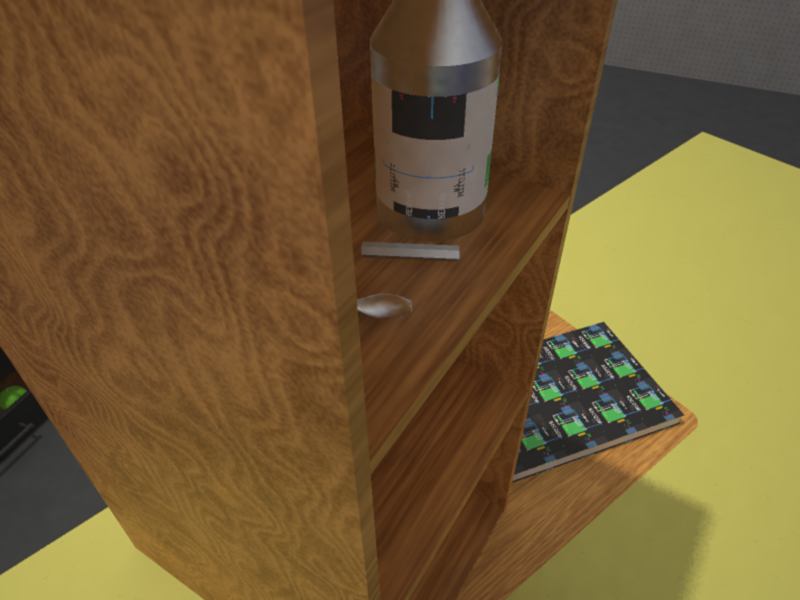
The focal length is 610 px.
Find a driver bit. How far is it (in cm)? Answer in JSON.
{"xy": [410, 251], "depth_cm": 31.8}
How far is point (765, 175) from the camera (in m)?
1.09
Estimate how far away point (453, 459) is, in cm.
44.9
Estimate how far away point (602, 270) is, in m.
0.91
